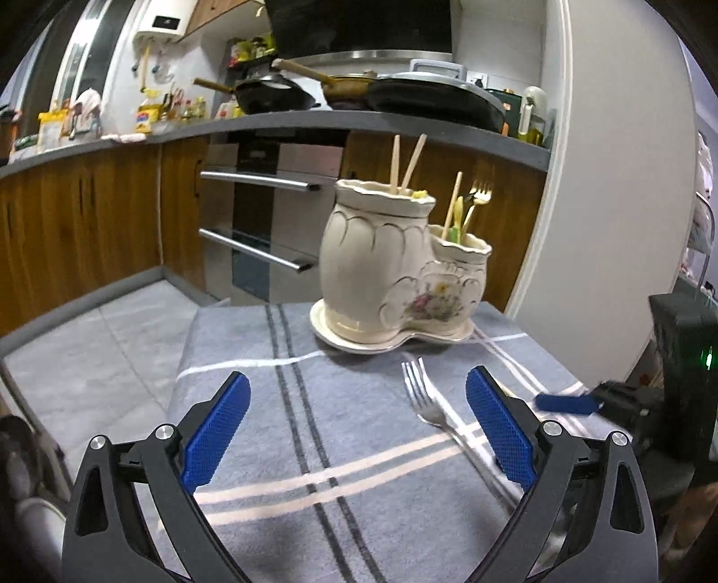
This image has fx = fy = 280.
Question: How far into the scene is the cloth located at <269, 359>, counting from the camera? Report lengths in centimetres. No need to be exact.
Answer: 23 cm

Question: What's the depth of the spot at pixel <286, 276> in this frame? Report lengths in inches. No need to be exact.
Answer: 31 in

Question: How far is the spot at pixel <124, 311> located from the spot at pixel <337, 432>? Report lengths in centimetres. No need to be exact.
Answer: 132 cm

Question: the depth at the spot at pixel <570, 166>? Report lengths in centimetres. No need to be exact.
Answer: 29 cm

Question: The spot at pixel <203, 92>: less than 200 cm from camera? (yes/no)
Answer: Yes

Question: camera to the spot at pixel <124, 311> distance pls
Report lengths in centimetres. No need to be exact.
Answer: 94 cm

